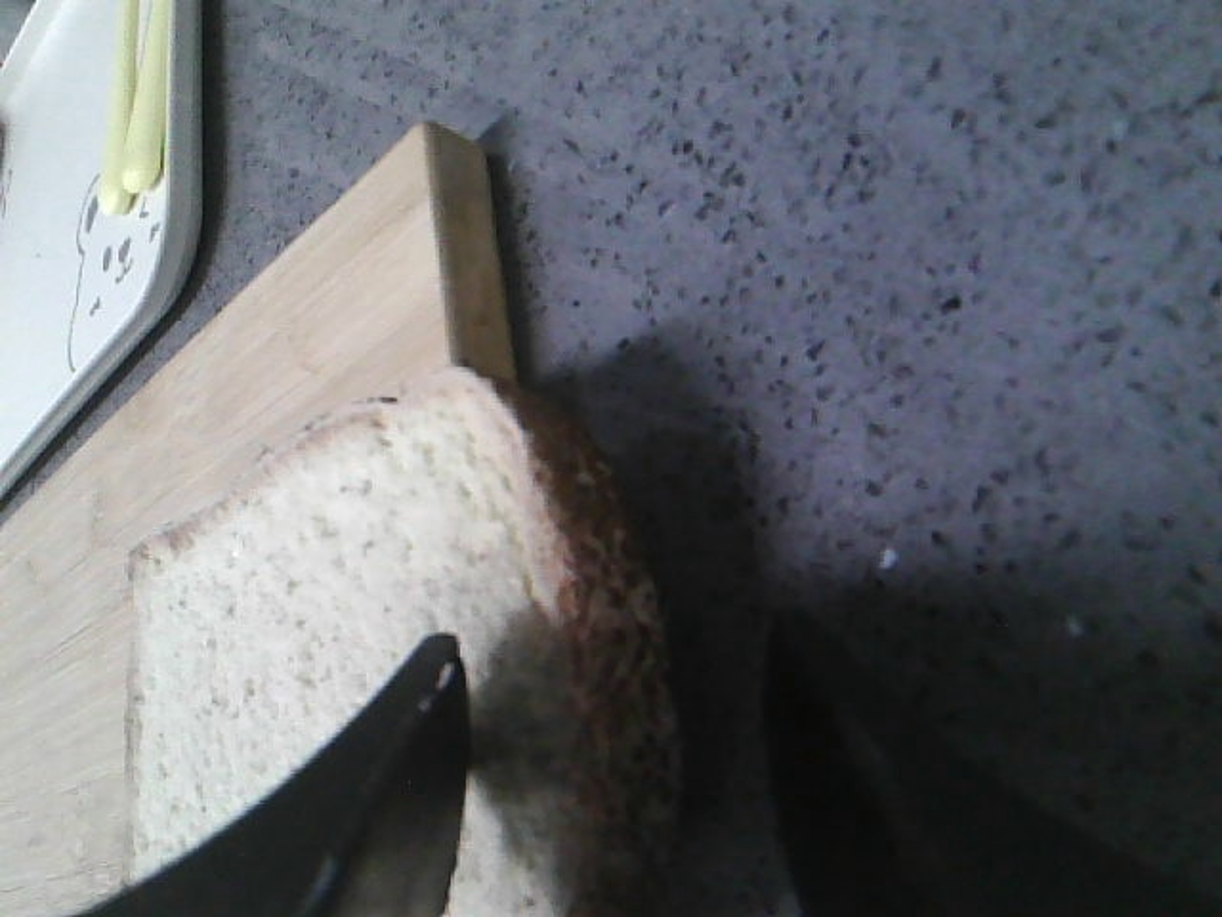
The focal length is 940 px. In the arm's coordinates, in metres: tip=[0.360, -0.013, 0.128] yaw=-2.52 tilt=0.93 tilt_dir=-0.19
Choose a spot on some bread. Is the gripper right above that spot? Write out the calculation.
Bread: at (455, 511)
Spot straight below the gripper: (629, 694)
Offset right in the image ≈ -0.029 m
Offset up in the image ≈ 0.027 m
Image right, in the arm's axes = (cos(yaw), sin(yaw)) = (cos(-2.52), sin(-2.52)) = (-0.813, -0.582)
Image up, in the arm's axes = (-sin(yaw), cos(yaw)) = (0.582, -0.813)
Move = offset right * image right + offset up * image up = -0.029 * (-0.813, -0.582) + 0.027 * (0.582, -0.813) = (0.039, -0.005) m
Goal = tip + move = (0.360, -0.013) + (0.039, -0.005) = (0.399, -0.018) m
Length of the move = sqrt(0.039^2 + (-0.005)^2) = 0.039 m
Lined up (within 0.02 m)? 0.039 >= 0.02, so no
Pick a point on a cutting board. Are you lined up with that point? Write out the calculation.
Cutting board: at (388, 295)
Spot straight below the gripper: (629, 694)
Offset right in the image ≈ -0.076 m
Offset up in the image ≈ 0.081 m
Image right, in the arm's axes = (cos(yaw), sin(yaw)) = (cos(-2.52), sin(-2.52)) = (-0.813, -0.582)
Image up, in the arm's axes = (-sin(yaw), cos(yaw)) = (0.582, -0.813)
Move = offset right * image right + offset up * image up = -0.076 * (-0.813, -0.582) + 0.081 * (0.582, -0.813) = (0.109, -0.022) m
Goal = tip + move = (0.360, -0.013) + (0.109, -0.022) = (0.469, -0.035) m
Length of the move = sqrt(0.109^2 + (-0.022)^2) = 0.111 m
Lined up (within 0.02 m)? 0.111 >= 0.02, so no
